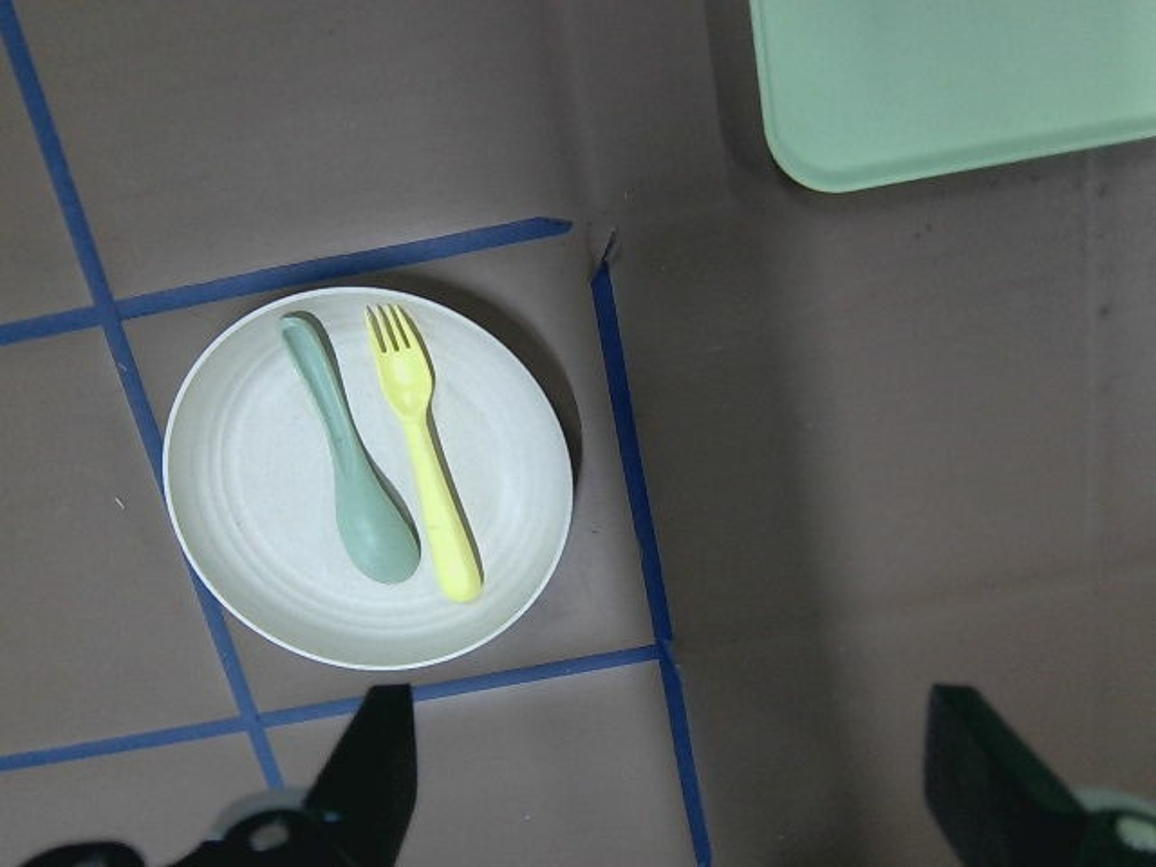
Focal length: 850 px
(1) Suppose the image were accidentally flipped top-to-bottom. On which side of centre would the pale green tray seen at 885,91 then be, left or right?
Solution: right
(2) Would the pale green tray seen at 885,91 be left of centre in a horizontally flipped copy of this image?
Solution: yes
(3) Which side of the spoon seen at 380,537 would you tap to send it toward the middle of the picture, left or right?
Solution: left
